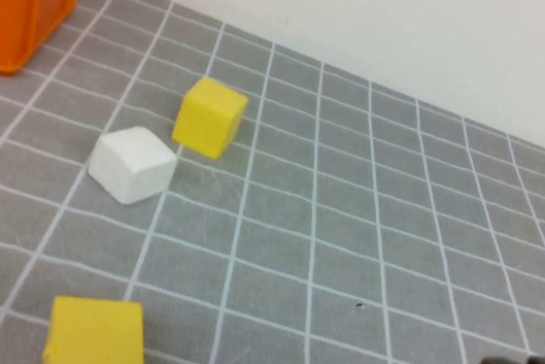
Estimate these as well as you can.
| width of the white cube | 47 mm |
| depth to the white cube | 350 mm |
